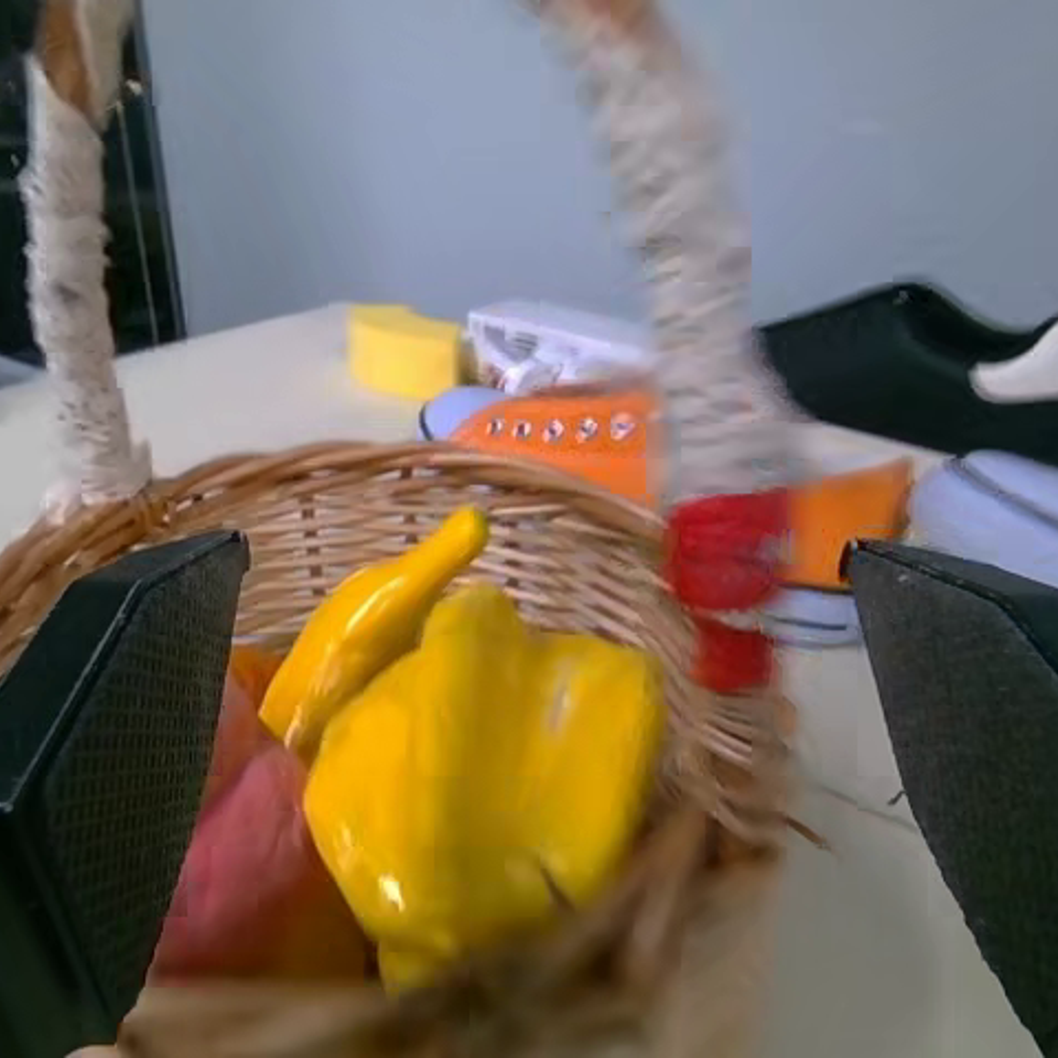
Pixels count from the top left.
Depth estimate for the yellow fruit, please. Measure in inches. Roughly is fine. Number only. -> 6
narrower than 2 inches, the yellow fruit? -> no
